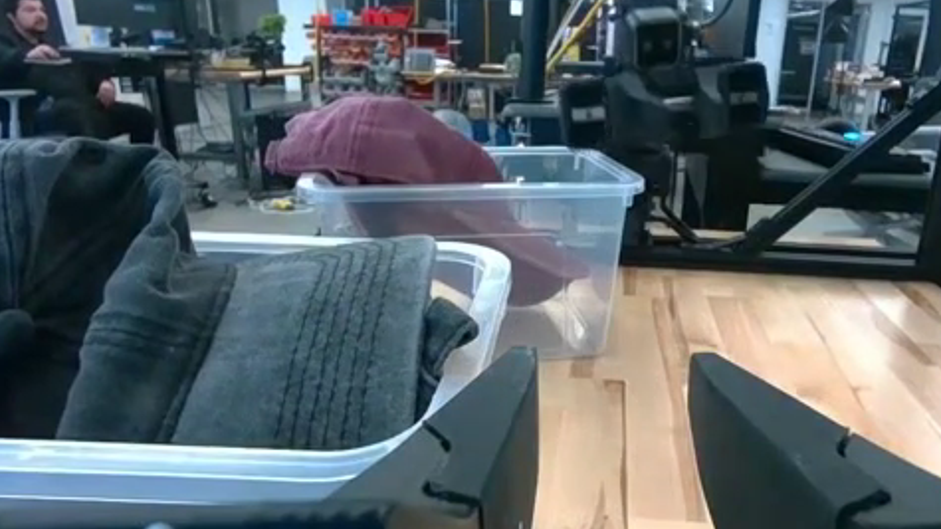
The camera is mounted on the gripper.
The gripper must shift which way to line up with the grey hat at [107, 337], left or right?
left
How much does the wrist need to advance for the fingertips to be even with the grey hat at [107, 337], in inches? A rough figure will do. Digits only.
3
